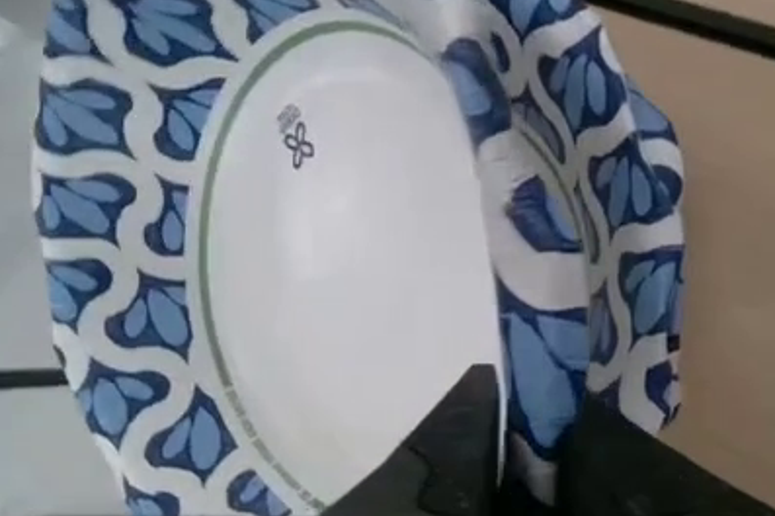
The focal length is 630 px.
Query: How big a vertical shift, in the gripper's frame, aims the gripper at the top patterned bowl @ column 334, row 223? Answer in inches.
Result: up 0.3
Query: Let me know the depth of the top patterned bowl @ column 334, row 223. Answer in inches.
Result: 7.1
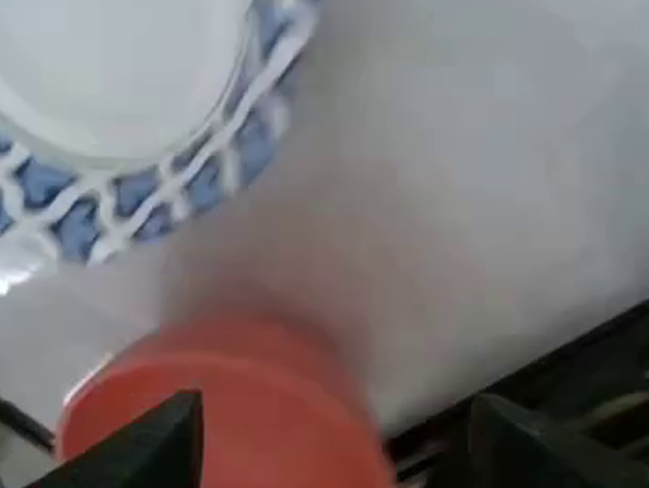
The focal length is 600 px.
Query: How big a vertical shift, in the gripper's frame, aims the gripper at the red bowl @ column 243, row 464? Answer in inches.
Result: down 6.6
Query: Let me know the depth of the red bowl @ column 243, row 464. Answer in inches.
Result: 15.0
